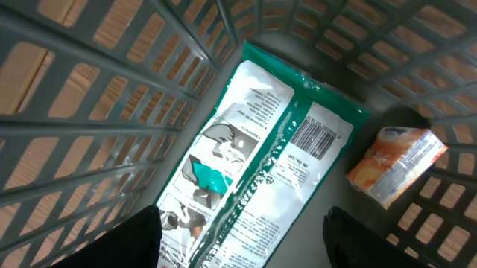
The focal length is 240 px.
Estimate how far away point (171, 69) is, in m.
0.157
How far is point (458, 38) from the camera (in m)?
0.135
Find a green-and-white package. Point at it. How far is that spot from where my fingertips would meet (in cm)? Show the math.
Where the fingertips would meet: pixel (237, 219), depth ≈ 9.5 cm
Green-and-white package: pixel (282, 126), depth ≈ 23.5 cm
Forward = object depth − fingertip depth = 23.5 − 9.5 = 14.0 cm
Right of the fingertips ≈ 4.1 cm
Down from the fingertips ≈ -4.2 cm
Distance = √(forward² + right² + down²) = √(14.0² + 4.1² + (-4.2)²) = 15.2 cm
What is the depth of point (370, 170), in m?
0.216
